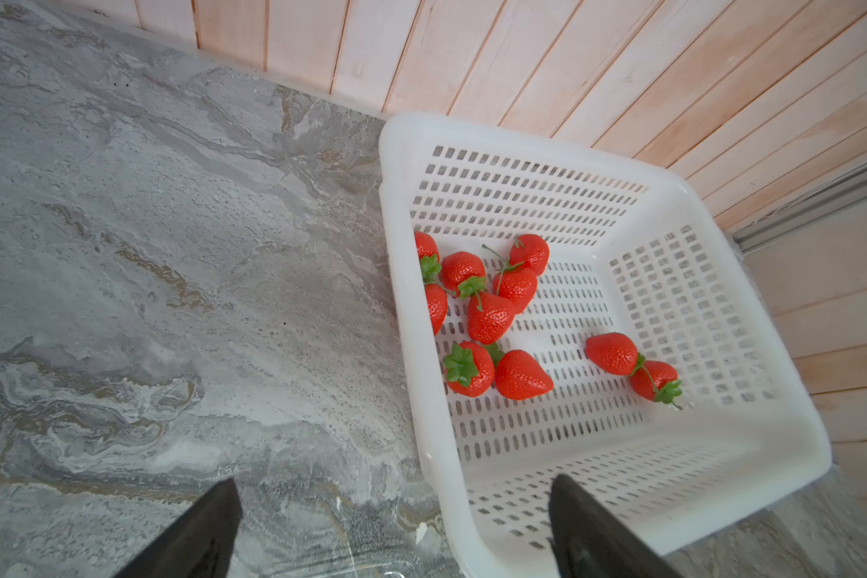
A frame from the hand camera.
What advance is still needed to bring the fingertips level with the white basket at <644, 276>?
26.1 centimeters.
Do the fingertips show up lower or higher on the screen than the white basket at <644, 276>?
Lower.
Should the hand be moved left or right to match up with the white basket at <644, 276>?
Right.
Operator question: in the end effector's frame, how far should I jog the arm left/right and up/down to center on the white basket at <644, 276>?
26.4 centimeters to the right; 4.6 centimeters down.
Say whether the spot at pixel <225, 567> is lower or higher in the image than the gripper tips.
Lower.
